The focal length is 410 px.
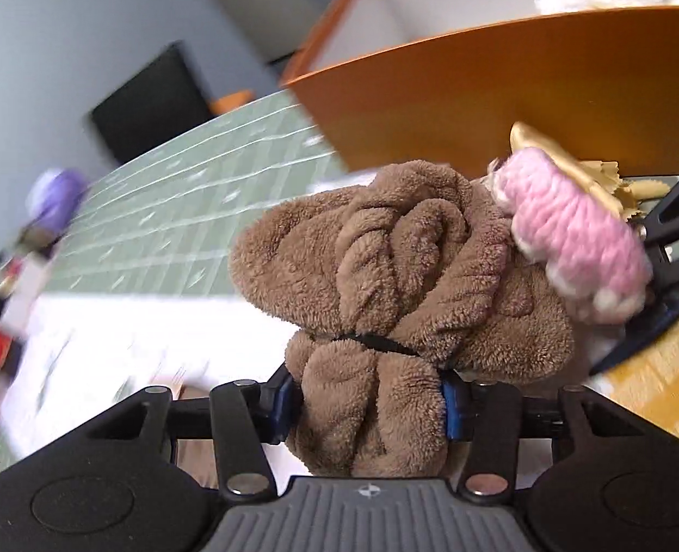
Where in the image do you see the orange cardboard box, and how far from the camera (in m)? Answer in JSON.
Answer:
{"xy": [557, 86], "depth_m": 0.159}

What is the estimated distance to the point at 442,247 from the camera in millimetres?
130

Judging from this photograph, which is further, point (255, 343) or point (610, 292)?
point (255, 343)

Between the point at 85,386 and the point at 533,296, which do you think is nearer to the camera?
the point at 533,296

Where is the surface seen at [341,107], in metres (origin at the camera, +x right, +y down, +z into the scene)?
(0.000, -0.098, 0.223)

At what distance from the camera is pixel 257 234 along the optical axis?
0.492 ft

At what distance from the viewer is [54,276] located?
677mm

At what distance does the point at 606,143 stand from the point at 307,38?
269.0 cm

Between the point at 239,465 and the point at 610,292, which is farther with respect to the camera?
the point at 610,292

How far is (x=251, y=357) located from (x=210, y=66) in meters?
1.358

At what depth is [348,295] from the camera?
124 millimetres

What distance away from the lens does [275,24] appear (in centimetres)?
231.3

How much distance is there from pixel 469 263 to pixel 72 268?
0.713 m

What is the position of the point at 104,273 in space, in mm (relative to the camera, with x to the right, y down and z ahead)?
(-322, -3, 490)

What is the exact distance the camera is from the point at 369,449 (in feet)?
0.354

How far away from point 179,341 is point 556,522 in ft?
1.017

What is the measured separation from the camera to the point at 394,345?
119mm

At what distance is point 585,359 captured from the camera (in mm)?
143
